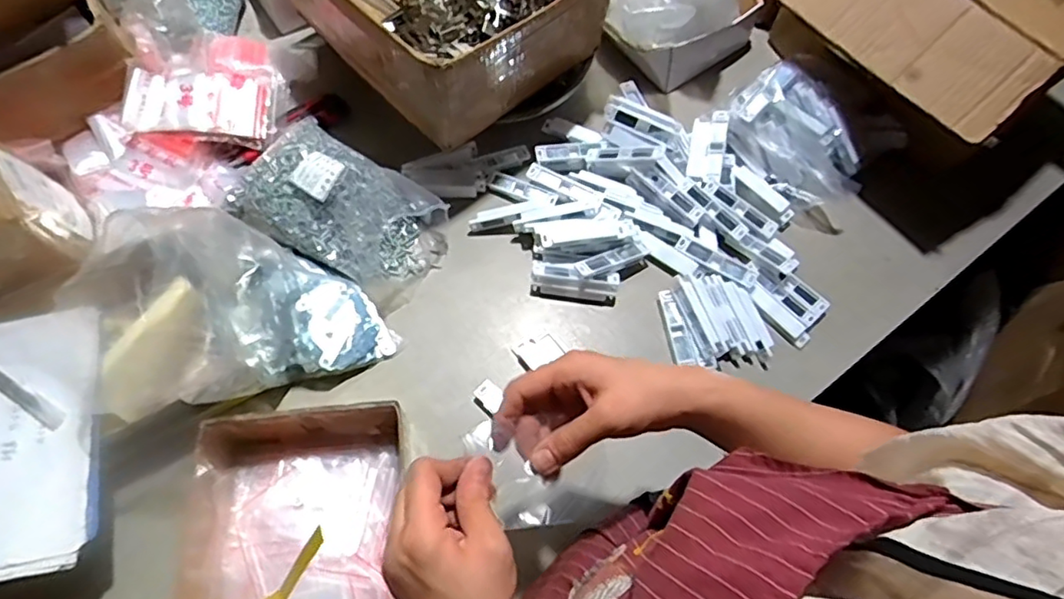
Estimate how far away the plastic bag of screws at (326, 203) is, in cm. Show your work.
Opposite edges: (260, 154), (431, 269)
True size ≈ 22.6 cm
Apparent size = √((431 − 260)² + (269 − 154)²) = 206 px
Focal length ≈ 610 px
Distance = focal length × true size / apparent size = 610 × 22.6 / 206 = 66.9 cm
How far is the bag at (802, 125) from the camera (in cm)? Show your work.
Opposite edges: (760, 73), (854, 191)
True size ≈ 18.3 cm
Apparent size = √((854 − 760)² + (191 − 73)²) = 151 px
Distance = focal length × true size / apparent size = 610 × 18.3 / 151 = 73.9 cm
